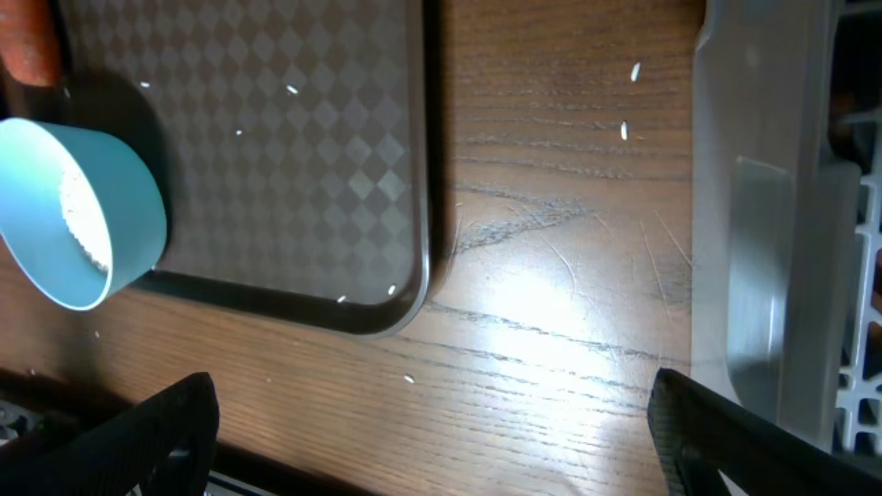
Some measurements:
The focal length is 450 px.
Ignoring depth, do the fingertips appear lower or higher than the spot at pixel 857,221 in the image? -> lower
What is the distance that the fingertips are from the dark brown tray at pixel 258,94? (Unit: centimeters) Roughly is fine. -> 21 cm
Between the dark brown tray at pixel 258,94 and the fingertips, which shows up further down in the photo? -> the fingertips
